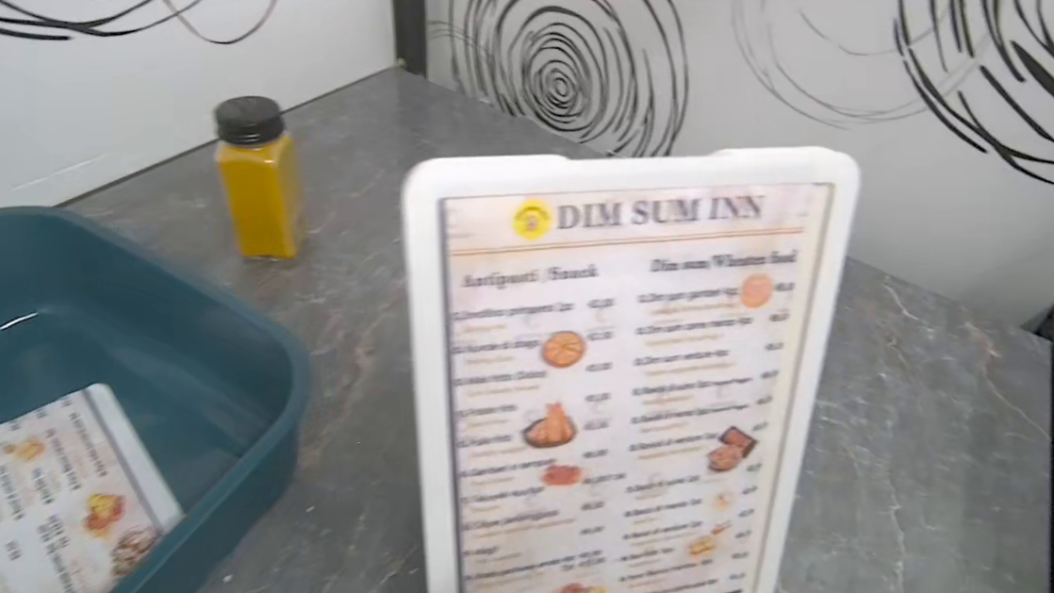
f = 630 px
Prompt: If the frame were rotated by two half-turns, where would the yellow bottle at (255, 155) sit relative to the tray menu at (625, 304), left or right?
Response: left

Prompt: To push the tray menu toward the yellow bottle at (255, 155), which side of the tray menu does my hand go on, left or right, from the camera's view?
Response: right

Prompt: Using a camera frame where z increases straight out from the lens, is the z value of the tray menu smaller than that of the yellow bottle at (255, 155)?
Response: yes

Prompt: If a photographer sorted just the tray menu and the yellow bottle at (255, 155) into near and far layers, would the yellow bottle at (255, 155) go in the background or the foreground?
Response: the background

